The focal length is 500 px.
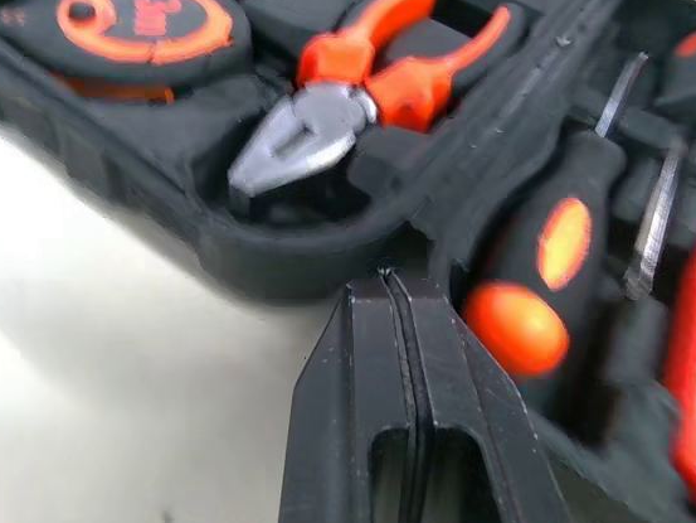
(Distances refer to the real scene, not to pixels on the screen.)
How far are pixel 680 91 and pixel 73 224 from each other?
191 mm

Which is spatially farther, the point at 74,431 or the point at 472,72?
the point at 472,72

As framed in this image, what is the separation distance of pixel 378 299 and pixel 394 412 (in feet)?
0.082

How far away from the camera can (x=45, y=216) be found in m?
0.118

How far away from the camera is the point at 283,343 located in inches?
4.34

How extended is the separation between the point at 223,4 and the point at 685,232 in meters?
0.146

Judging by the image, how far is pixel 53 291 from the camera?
10.7cm

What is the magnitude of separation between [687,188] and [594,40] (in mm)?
64

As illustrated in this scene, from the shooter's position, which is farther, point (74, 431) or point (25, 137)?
point (25, 137)

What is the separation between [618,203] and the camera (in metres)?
0.138

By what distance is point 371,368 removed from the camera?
64 mm

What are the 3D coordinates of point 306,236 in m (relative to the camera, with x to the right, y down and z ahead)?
(-0.008, -0.005, 0.101)

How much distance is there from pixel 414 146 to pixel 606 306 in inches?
2.36

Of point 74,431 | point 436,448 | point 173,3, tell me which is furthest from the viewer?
point 173,3

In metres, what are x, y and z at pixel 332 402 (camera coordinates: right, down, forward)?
(-0.002, 0.017, 0.062)

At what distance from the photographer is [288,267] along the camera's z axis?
0.102 meters

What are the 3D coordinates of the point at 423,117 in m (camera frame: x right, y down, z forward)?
(0.021, -0.040, 0.137)

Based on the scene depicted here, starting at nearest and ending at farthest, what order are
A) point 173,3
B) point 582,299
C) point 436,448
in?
1. point 436,448
2. point 582,299
3. point 173,3

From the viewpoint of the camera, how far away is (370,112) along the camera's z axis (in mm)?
131

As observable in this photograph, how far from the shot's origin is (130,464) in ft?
0.294

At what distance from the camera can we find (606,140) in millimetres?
150

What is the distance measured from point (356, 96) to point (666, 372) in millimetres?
99

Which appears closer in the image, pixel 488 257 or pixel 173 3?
pixel 488 257
